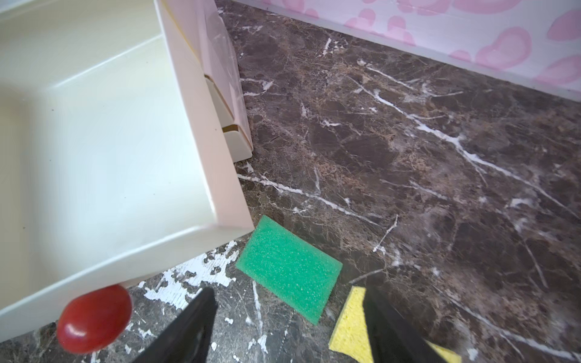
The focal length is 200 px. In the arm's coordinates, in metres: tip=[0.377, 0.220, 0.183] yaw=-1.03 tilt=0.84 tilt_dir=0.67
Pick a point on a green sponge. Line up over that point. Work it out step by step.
Green sponge: pixel (293, 269)
Spot straight below the gripper: (307, 279)
Error right in the image ≈ -0.016 m
Error up in the image ≈ 0.010 m
Image right, in the arm's axes = (cos(yaw), sin(yaw)) = (cos(-1.03), sin(-1.03)) = (0.515, -0.857)
Image up, in the arm's axes = (-sin(yaw), cos(yaw)) = (0.857, 0.515)
Move = error right * image right + error up * image up = -0.016 * (0.515, -0.857) + 0.010 * (0.857, 0.515) = (0.000, 0.019) m
New position = tip + move = (0.377, 0.220) + (0.000, 0.019) = (0.377, 0.239) m
Length of the move = sqrt(0.000^2 + 0.019^2) = 0.019 m
Lined up before moving (within 0.02 m)? 0.019 < 0.02, so yes
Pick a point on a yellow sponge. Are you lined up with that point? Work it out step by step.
Yellow sponge: pixel (349, 338)
Spot straight below the gripper: (307, 279)
Error right in the image ≈ 0.043 m
Error up in the image ≈ -0.051 m
Image right, in the arm's axes = (cos(yaw), sin(yaw)) = (cos(-1.03), sin(-1.03)) = (0.515, -0.857)
Image up, in the arm's axes = (-sin(yaw), cos(yaw)) = (0.857, 0.515)
Move = error right * image right + error up * image up = 0.043 * (0.515, -0.857) + (-0.051) * (0.857, 0.515) = (-0.022, -0.063) m
New position = tip + move = (0.377, 0.220) + (-0.022, -0.063) = (0.355, 0.157) m
Length of the move = sqrt((-0.022)^2 + (-0.063)^2) = 0.067 m
Lined up (within 0.02 m)? 0.067 >= 0.02, so no
